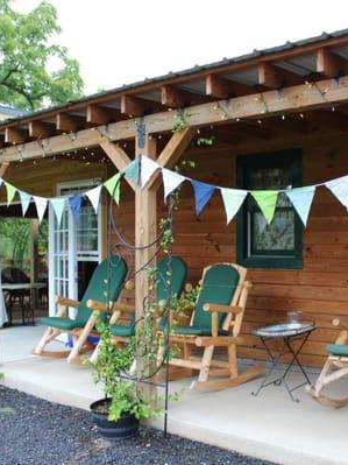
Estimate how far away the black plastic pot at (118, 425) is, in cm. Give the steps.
Opposite edges: (89, 405), (135, 435)
Actual size ≈ 34.8 cm
Apparent size = √((135 - 89)² + (435 - 405)²) = 55 px
Focal length ≈ 550 px
Depth = focal length · actual size / apparent size = 550 · 34.8 / 55 = 348.0 cm
